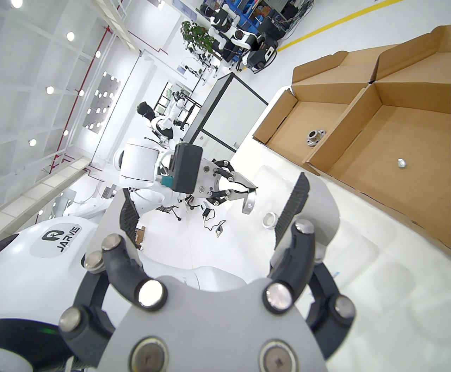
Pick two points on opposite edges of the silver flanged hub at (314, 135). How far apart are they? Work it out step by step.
Physical span ~ 5.3 cm
Edges: (307, 144), (320, 129)
Apparent span = sqrt((320 - 307)**2 + (144 - 129)**2) = 20 px
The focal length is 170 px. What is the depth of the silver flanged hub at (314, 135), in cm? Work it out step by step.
Depth = focal length * physical span / apparent span = 170 * 5.3 / 20 = 45.0 cm
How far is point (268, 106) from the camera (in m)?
0.80
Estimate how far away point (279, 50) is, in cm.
283.4
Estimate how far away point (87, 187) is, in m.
5.20
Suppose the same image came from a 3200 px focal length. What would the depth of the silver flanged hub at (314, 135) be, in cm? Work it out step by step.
Depth = focal length * physical span / apparent span = 3200 * 5.3 / 20 = 848.0 cm
